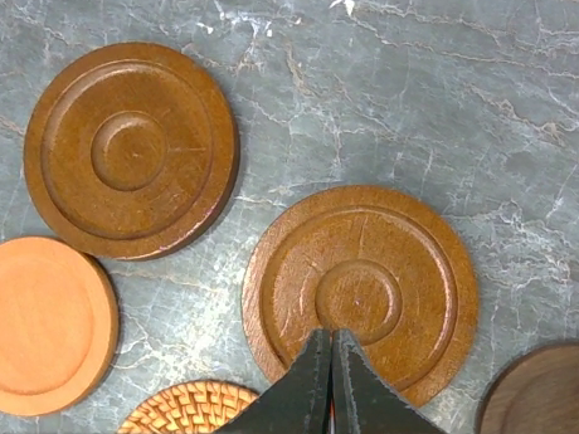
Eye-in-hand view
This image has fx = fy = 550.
Once the photo is flipped left to right, which side of the frame holds the orange coaster at <34, 306>, left or right?
A: left
B: right
Answer: B
If you covered the half of the photo that does show the orange coaster at <34, 306>, which half would stay visible, right or left?
A: right
B: left
Answer: A
